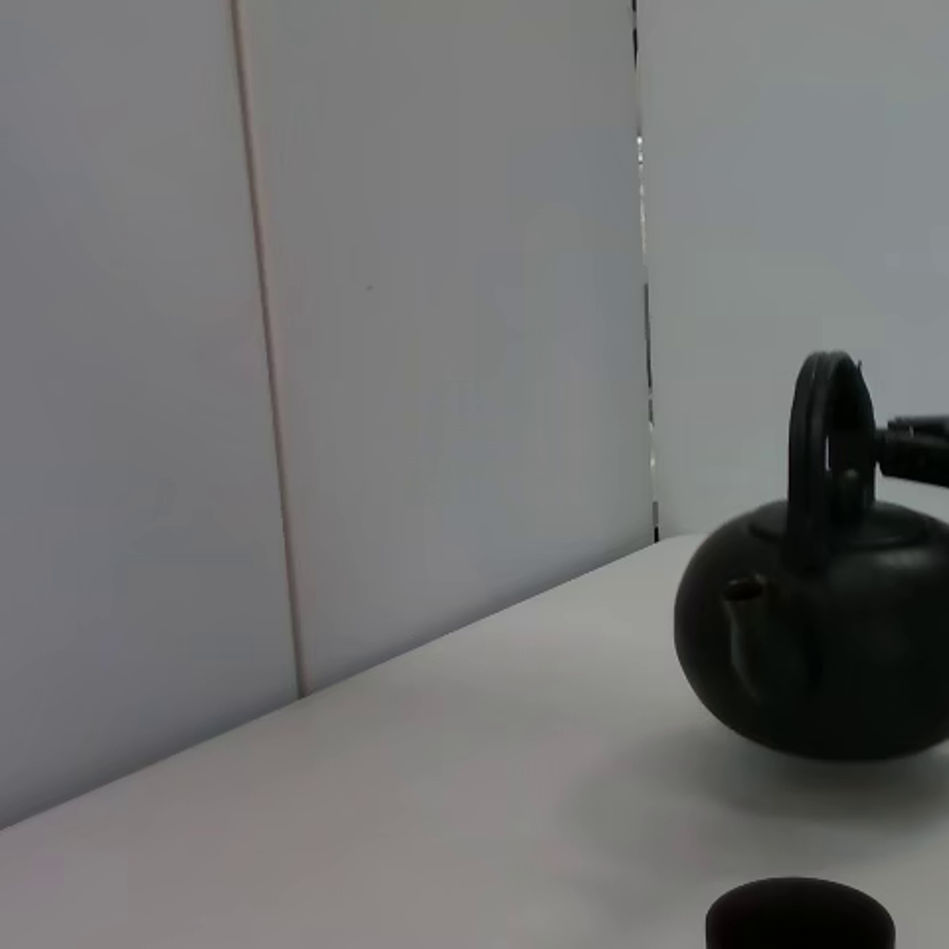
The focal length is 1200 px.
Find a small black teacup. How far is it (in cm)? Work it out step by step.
Pixel: (801, 920)
Endpoints: (706, 913), (888, 913)
Size in pixels = 888 - 706 = 182 px
Physical size ≈ 4.9 cm
Depth = focal length · physical size / size in pixels = 1200 · 4.9 / 182 = 32.3 cm
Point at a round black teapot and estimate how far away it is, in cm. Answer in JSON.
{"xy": [849, 633], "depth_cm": 41.8}
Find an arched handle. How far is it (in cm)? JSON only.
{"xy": [831, 420], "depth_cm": 45.4}
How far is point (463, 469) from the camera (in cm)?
74.5
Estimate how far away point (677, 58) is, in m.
0.91
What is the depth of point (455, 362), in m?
0.73
